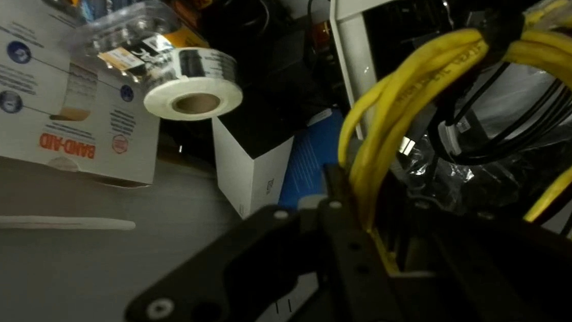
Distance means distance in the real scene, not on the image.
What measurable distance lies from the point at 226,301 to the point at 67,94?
22.3 cm

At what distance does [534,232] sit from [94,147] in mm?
260

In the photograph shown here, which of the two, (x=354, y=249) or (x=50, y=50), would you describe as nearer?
(x=354, y=249)

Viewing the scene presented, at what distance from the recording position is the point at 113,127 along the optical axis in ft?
0.912

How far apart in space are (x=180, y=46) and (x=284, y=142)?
144 millimetres

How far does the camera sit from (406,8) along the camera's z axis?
24.6 cm

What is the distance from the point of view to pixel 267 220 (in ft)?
0.376

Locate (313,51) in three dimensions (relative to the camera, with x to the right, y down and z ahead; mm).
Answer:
(25, -100, 344)

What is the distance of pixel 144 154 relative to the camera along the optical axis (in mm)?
299

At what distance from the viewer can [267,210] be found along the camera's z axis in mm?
120

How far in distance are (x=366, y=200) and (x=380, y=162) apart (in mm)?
16

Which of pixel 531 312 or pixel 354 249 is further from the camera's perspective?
pixel 354 249

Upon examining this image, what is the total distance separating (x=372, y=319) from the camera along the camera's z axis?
6.9 cm

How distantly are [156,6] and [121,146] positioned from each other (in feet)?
0.378

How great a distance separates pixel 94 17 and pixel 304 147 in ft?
0.784

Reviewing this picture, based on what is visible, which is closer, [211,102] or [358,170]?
[358,170]

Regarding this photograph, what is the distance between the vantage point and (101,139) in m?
0.268

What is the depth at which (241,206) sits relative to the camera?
0.391m

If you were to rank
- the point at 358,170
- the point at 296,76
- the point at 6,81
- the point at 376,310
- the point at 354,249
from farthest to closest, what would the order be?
the point at 296,76
the point at 6,81
the point at 358,170
the point at 354,249
the point at 376,310

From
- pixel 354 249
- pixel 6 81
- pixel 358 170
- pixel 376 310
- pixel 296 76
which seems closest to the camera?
pixel 376 310

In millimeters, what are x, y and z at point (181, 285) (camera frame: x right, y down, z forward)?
(-25, 29, 88)

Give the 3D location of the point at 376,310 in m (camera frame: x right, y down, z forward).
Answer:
(0.017, 0.029, 0.071)

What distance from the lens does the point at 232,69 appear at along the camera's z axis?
234mm
